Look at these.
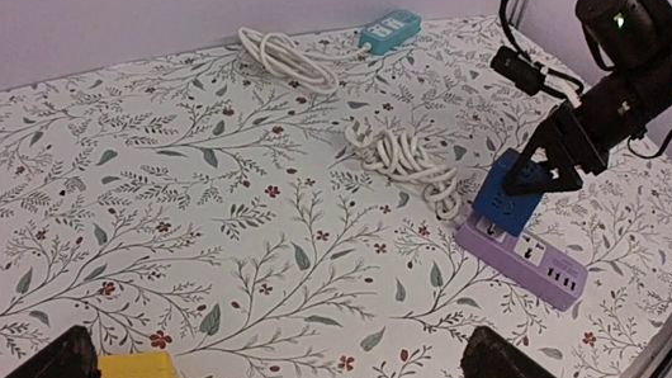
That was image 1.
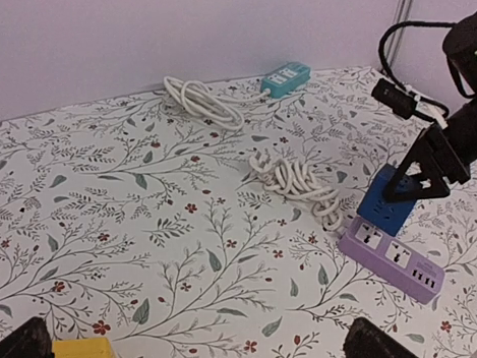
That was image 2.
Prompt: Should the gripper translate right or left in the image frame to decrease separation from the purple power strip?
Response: right

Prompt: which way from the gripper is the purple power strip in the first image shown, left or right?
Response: right

